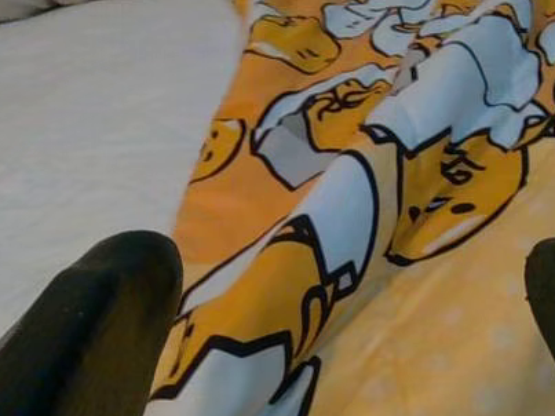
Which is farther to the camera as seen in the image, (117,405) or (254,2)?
(254,2)

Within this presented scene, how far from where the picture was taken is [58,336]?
66mm

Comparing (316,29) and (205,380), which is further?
(316,29)

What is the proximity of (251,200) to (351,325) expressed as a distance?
155 millimetres

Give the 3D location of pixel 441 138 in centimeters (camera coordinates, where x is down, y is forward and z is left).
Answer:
(-4.8, 38.1, -11.5)

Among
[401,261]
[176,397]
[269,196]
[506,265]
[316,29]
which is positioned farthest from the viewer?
[316,29]

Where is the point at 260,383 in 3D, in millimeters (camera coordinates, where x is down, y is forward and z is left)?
(77, 243, 7)

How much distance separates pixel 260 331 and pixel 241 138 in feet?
0.86

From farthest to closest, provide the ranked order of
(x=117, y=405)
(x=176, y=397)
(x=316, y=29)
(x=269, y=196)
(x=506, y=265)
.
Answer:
(x=316, y=29), (x=269, y=196), (x=506, y=265), (x=176, y=397), (x=117, y=405)

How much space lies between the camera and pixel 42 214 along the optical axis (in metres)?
0.49

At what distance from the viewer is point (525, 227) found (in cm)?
29.6

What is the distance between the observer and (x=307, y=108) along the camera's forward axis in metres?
0.52

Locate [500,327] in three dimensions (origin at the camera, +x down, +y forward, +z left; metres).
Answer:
(0.056, 0.252, -0.104)

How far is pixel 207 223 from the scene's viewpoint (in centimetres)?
40.3

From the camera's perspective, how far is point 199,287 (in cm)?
33.3

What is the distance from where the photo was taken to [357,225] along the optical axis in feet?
1.01

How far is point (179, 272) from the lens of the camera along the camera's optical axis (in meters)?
0.11

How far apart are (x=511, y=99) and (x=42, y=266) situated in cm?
40.5

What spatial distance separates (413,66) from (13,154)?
429 millimetres

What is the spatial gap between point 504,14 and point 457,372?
0.41 metres

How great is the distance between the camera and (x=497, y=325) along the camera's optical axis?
253mm

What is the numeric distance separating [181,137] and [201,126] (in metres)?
0.03

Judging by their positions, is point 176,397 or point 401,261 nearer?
point 176,397
